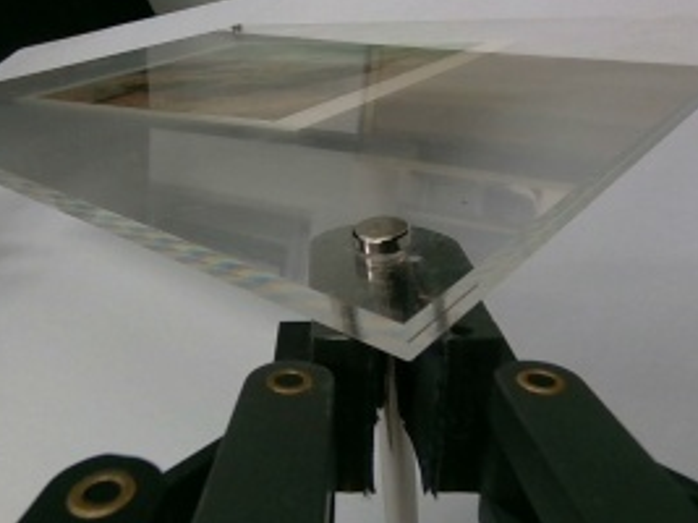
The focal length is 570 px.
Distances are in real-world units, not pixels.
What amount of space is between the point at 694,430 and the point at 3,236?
340 millimetres

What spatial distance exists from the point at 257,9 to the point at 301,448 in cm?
45.7

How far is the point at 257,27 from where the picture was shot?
1.379ft

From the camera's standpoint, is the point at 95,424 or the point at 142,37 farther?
the point at 142,37

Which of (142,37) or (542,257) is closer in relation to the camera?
(542,257)

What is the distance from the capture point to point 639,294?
16.2 centimetres

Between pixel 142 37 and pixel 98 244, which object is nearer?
pixel 98 244

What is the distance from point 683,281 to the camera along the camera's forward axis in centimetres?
16.0

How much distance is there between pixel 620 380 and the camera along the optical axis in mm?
146

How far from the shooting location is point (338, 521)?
13.5 centimetres

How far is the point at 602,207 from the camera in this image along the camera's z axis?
0.188m

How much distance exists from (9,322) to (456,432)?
0.245m

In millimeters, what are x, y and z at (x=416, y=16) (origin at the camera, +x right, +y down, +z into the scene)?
(41, -147, 341)

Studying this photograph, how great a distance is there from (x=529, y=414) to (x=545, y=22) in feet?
0.889

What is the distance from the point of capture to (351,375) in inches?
3.14

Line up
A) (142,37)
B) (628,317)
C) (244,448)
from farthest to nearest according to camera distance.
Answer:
(142,37)
(628,317)
(244,448)

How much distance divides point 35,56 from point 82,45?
0.268ft

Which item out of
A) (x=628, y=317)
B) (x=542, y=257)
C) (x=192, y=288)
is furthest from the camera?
(x=192, y=288)

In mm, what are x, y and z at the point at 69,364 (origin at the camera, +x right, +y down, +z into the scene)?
(-110, 41, 220)

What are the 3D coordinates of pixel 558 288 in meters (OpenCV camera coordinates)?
(0.062, 0.008, 0.172)

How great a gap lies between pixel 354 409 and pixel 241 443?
23 millimetres

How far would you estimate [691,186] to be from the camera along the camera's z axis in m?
0.182

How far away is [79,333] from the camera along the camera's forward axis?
23.2 centimetres
